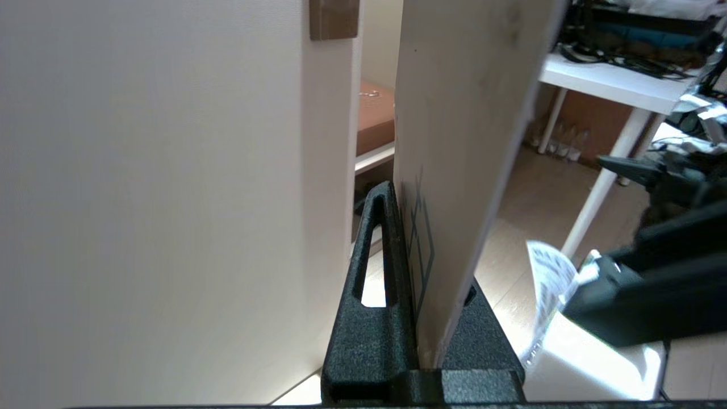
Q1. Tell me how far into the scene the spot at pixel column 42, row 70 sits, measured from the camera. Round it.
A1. I'd say 34 cm.

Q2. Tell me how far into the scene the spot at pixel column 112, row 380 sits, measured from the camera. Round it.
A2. I'd say 56 cm.

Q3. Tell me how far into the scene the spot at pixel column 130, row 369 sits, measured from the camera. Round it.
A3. I'd say 57 cm.

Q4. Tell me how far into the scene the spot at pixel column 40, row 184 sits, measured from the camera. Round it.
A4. I'd say 38 cm.

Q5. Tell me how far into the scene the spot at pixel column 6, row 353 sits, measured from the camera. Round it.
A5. I'd say 44 cm.

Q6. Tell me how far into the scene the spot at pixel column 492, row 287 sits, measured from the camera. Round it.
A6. I'd say 131 cm.

